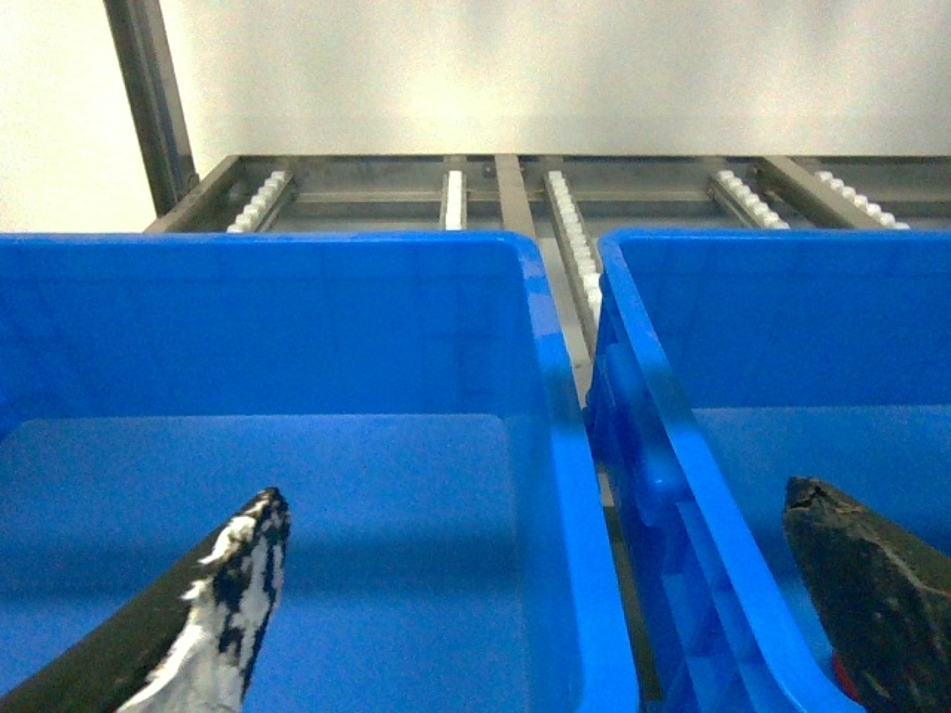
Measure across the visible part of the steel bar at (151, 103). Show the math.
Physical span ≈ 6.1 cm
Edges: (131, 108), (178, 97)
Span in the image = sqrt((178 - 131)^2 + (108 - 97)^2) = 48 px
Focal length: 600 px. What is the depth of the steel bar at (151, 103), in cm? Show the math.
Depth = focal length * physical span / span in the image = 600 * 6.1 / 48 = 76.2 cm
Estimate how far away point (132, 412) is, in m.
0.472
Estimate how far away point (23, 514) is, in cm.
41.0
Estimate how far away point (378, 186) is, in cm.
98.6
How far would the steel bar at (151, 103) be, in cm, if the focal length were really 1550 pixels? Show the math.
Depth = focal length * physical span / span in the image = 1550 * 6.1 / 48 = 197.0 cm
